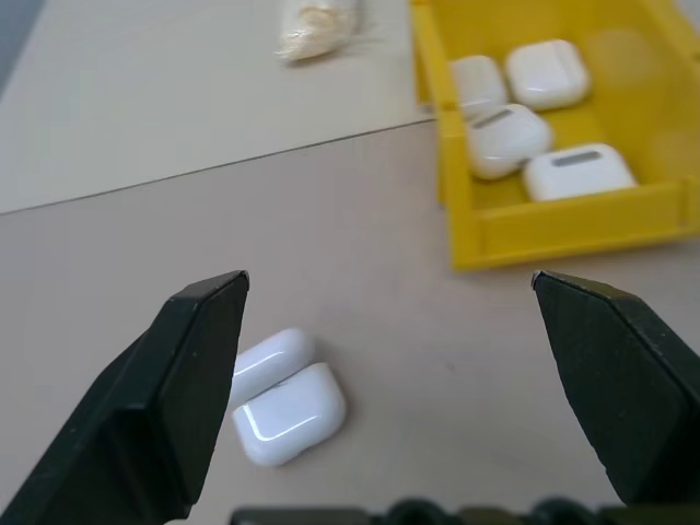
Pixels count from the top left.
camera range to the white case @ column 278, row 395 - 19.9 centimetres
measured depth of pixel column 325, row 416 - 19.4 centimetres
the bin @ column 559, row 218 observed depth - 18.6 centimetres
the bin @ column 559, row 218 → the white case @ column 278, row 395 length - 14.9 centimetres
